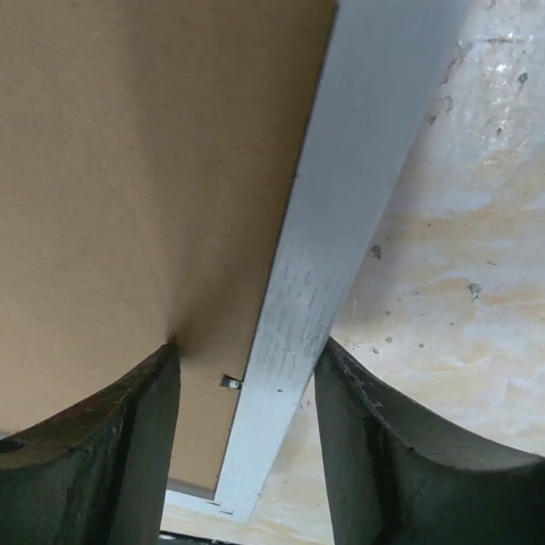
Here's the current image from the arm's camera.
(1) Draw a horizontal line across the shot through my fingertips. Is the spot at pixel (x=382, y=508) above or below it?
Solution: below
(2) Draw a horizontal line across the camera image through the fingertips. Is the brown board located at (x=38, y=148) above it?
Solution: yes
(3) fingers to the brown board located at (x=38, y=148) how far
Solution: approx. 7.7 cm
